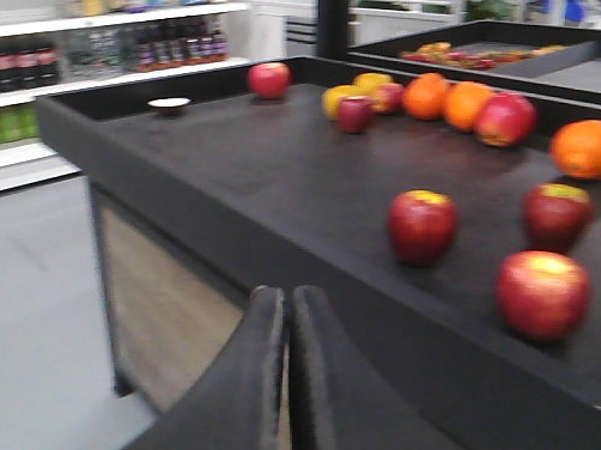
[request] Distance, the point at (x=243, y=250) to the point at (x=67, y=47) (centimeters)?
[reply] 284.9 centimeters.
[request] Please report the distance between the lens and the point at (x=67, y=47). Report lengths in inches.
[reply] 122.0 inches.
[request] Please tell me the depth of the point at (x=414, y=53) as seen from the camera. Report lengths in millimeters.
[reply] 1823 millimeters.
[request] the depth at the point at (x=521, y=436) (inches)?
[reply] 17.7 inches.
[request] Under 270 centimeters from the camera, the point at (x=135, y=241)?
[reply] Yes.
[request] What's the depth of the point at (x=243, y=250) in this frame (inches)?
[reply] 27.4 inches.
